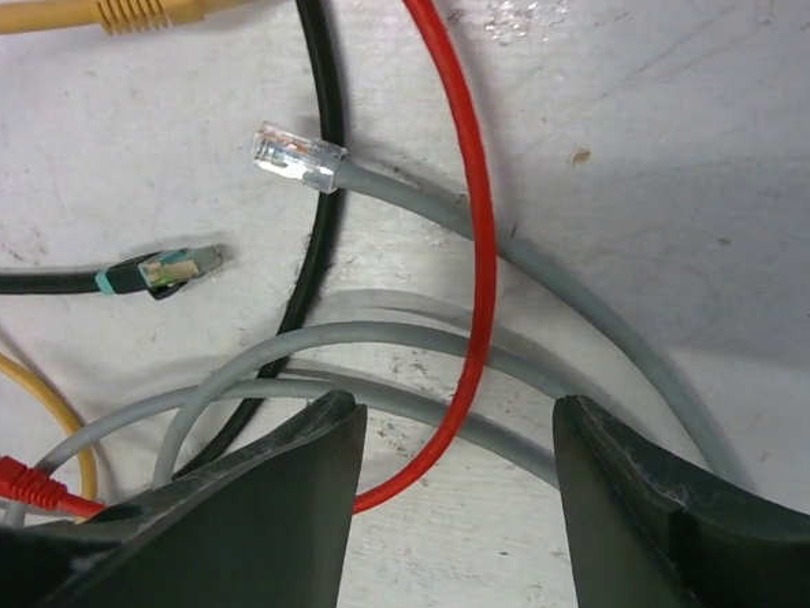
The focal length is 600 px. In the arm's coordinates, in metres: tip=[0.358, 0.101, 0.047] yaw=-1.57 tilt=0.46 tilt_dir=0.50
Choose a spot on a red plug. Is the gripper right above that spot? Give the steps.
Red plug: pixel (6, 471)
Going straight down, the gripper lands at: (478, 348)
Gap right in the picture ≈ -0.170 m
Gap up in the picture ≈ -0.060 m
Picture right, in the arm's axes = (cos(yaw), sin(yaw)) = (cos(-1.57), sin(-1.57)) = (0.001, -1.000)
Picture up, in the arm's axes = (-sin(yaw), cos(yaw)) = (1.000, 0.001)
Move = gap right × picture right + gap up × picture up = -0.170 × (0.001, -1.000) + (-0.060) × (1.000, 0.001) = (-0.060, 0.170) m
New position = tip + move = (0.358, 0.101) + (-0.060, 0.170) = (0.298, 0.271) m
Length of the move = √((-0.060)² + 0.170²) = 0.180 m
Lined up (within 0.02 m)? 0.180 ≥ 0.02, so no
